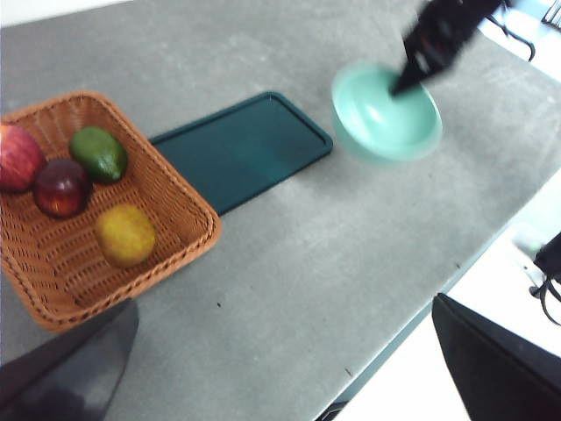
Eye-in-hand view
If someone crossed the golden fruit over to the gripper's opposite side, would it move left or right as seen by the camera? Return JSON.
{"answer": "right"}
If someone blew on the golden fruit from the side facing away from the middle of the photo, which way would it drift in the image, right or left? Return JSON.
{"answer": "right"}
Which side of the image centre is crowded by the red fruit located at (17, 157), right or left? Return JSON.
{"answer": "left"}
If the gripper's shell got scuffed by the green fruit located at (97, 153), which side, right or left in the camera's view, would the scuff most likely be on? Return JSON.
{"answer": "left"}
